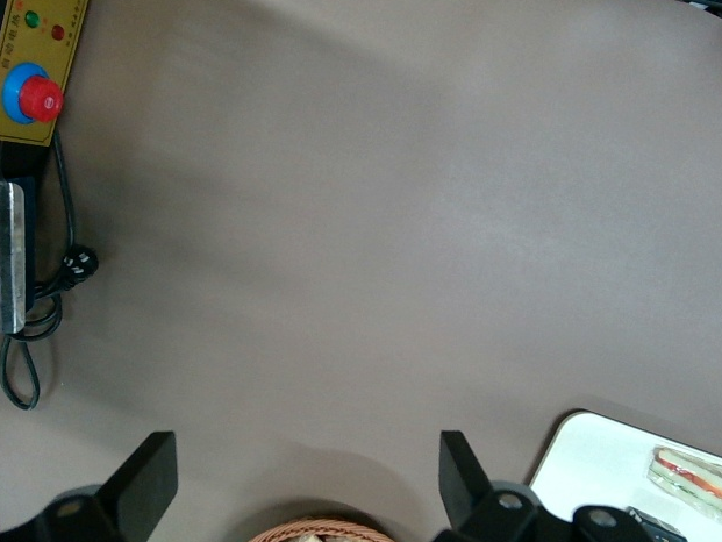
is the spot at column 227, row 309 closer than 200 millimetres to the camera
no
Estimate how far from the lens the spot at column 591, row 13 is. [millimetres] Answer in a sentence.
The distance from the camera to the spot at column 591, row 13 is 466 millimetres.
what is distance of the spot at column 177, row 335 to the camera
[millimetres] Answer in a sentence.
Looking through the camera, the spot at column 177, row 335 is about 535 millimetres away.
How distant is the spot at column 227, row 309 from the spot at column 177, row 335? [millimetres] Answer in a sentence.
The spot at column 177, row 335 and the spot at column 227, row 309 sit about 70 millimetres from each other.
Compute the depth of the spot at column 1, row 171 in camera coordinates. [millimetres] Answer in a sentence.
The spot at column 1, row 171 has a depth from the camera of 445 millimetres.
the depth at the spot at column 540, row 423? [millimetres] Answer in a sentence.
The picture puts the spot at column 540, row 423 at a depth of 535 millimetres.
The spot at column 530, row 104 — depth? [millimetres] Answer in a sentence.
The spot at column 530, row 104 appears at a camera distance of 482 millimetres.
